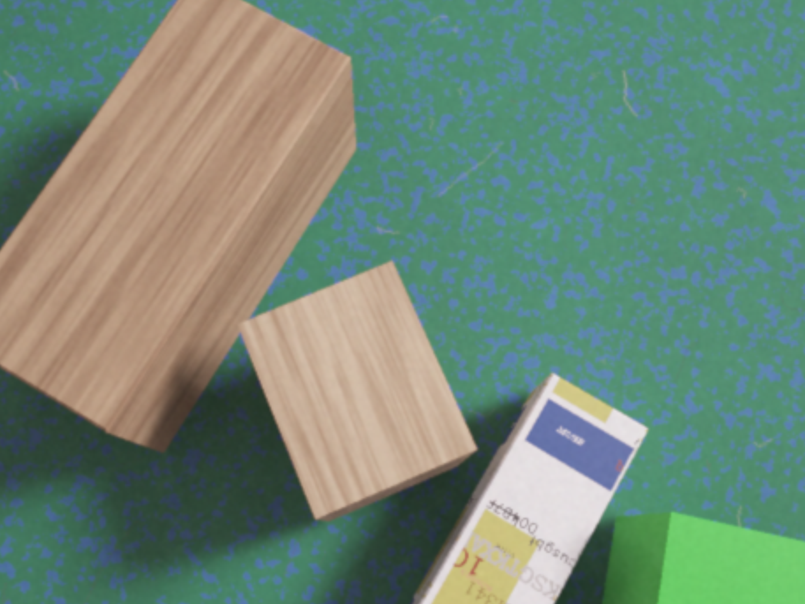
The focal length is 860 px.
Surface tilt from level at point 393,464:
0°
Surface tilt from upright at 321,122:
0°
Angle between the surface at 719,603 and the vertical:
90°
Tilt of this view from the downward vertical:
15°
